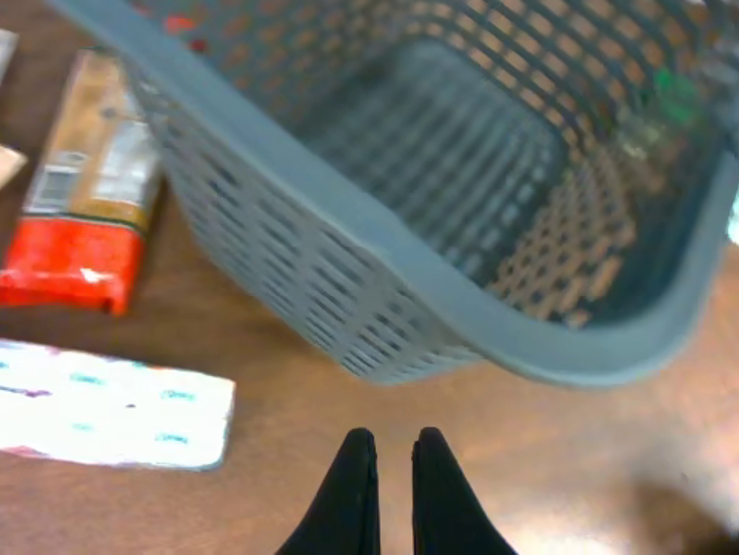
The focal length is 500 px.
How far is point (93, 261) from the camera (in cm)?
36.4
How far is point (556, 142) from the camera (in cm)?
55.2
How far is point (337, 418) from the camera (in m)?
0.40
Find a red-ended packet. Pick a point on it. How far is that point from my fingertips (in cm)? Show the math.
Where the fingertips would meet: pixel (410, 455), depth ≈ 9.5 cm
Red-ended packet: pixel (77, 245), depth ≈ 36.5 cm
Forward = object depth - fingertip depth = 36.5 - 9.5 = 27.0 cm
Right of the fingertips ≈ -24.8 cm
Down from the fingertips ≈ -5.7 cm
Distance = sqrt(forward^2 + right^2 + down^2) = sqrt(27.0^2 + (-24.8)^2 + (-5.7)^2) = 37.1 cm
